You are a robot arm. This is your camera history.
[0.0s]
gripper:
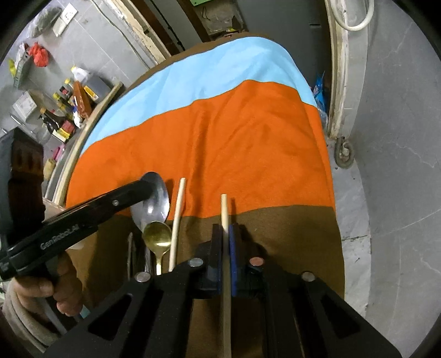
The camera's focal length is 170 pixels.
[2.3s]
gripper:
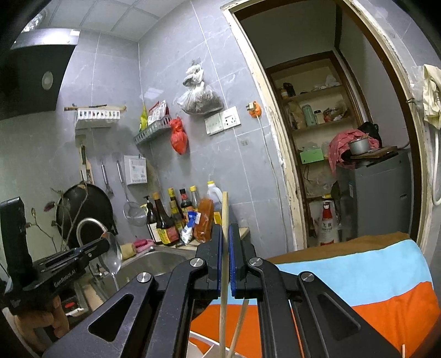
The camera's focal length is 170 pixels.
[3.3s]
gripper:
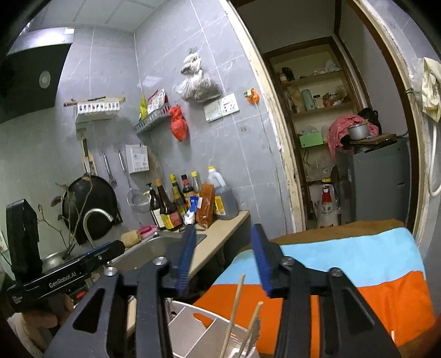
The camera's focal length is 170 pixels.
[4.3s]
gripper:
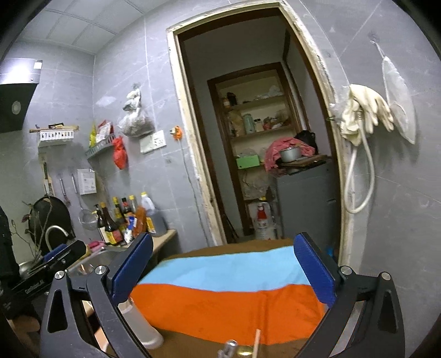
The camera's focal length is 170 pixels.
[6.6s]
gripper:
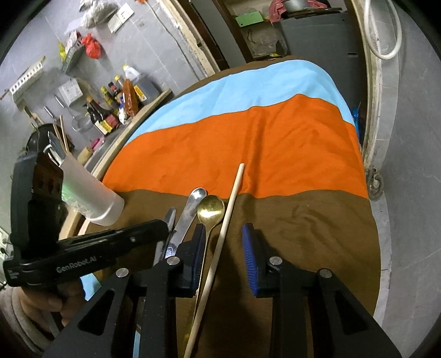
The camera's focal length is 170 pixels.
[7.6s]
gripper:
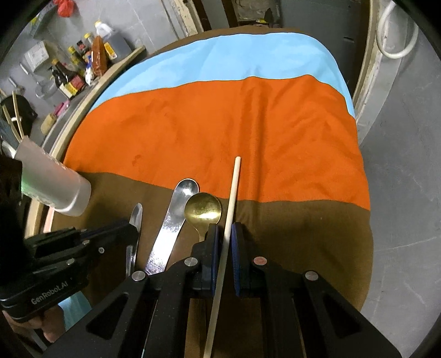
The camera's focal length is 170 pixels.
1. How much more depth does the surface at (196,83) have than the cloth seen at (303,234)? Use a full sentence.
Taking the cloth seen at (303,234) as the reference, the surface at (196,83) is farther away by 9.4 cm.
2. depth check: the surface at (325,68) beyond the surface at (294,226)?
yes
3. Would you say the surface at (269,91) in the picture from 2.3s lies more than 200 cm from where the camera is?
no
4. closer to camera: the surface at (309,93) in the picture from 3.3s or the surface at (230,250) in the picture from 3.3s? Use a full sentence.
Comparing the surface at (309,93) in the picture from 3.3s with the surface at (230,250) in the picture from 3.3s, the nearer to the camera is the surface at (230,250) in the picture from 3.3s.
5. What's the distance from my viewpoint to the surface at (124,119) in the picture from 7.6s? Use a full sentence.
In camera coordinates, the surface at (124,119) in the picture from 7.6s has a depth of 21.6 cm.
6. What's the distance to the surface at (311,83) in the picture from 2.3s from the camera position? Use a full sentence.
The range from the camera to the surface at (311,83) in the picture from 2.3s is 153.3 cm.
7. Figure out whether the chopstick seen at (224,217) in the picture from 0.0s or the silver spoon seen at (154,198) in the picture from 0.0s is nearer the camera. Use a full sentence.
Of the silver spoon seen at (154,198) in the picture from 0.0s and the chopstick seen at (224,217) in the picture from 0.0s, the camera is closer to the chopstick.
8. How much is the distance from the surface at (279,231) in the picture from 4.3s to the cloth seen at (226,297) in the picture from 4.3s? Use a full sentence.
A string stretched from the surface at (279,231) in the picture from 4.3s to the cloth seen at (226,297) in the picture from 4.3s would measure 141.0 cm.
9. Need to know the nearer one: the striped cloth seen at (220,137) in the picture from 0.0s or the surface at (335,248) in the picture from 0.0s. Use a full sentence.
Of the striped cloth seen at (220,137) in the picture from 0.0s and the surface at (335,248) in the picture from 0.0s, the camera is closer to the surface at (335,248) in the picture from 0.0s.
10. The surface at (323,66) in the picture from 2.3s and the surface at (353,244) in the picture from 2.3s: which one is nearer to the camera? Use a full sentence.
Measured from the camera, the closer of the surface at (323,66) in the picture from 2.3s and the surface at (353,244) in the picture from 2.3s is the surface at (353,244) in the picture from 2.3s.
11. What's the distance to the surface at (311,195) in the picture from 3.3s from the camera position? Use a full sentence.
Along the camera's viewing axis, the surface at (311,195) in the picture from 3.3s is 184.7 cm out.
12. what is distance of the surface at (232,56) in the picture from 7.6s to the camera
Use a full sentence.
Seen from the camera, the surface at (232,56) in the picture from 7.6s lies at a depth of 20.4 cm.
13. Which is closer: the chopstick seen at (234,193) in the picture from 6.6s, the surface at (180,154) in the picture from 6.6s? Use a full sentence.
Weighing the chopstick seen at (234,193) in the picture from 6.6s against the surface at (180,154) in the picture from 6.6s for camera distance, the nearer is the chopstick seen at (234,193) in the picture from 6.6s.
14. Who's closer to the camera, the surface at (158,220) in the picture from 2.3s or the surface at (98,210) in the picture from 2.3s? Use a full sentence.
From the camera's viewpoint, the closer of the surface at (158,220) in the picture from 2.3s and the surface at (98,210) in the picture from 2.3s is the surface at (98,210) in the picture from 2.3s.
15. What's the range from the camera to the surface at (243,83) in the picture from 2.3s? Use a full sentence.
Along the camera's viewing axis, the surface at (243,83) in the picture from 2.3s is 64.8 cm out.
